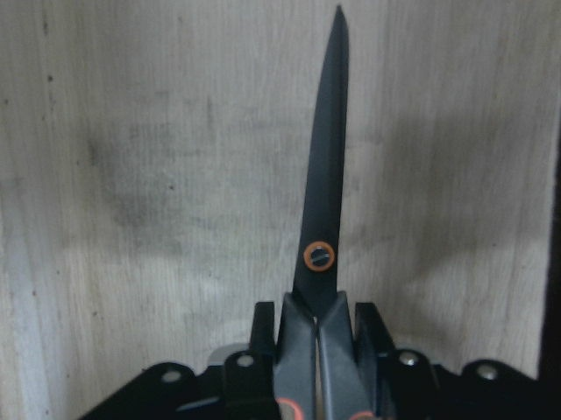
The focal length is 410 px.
Question: The point at (14, 265): less than 20 cm from camera? (Y/N)
Answer: Y

Question: The point at (164, 57): less than 23 cm from camera? (Y/N)
Answer: Y

Question: The point at (538, 167): less than 10 cm from camera? (Y/N)
Answer: N

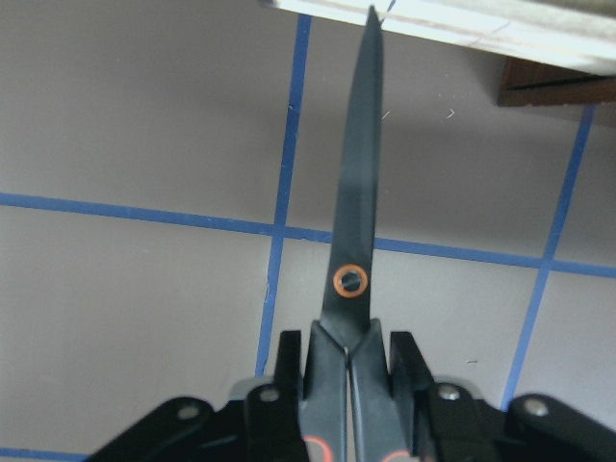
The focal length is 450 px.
Question: The point at (51, 14): less than 22 cm from camera? (Y/N)
Answer: N

Question: The point at (21, 243): less than 21 cm from camera? (Y/N)
Answer: N

Question: The point at (52, 314): less than 66 cm from camera? (Y/N)
Answer: Y

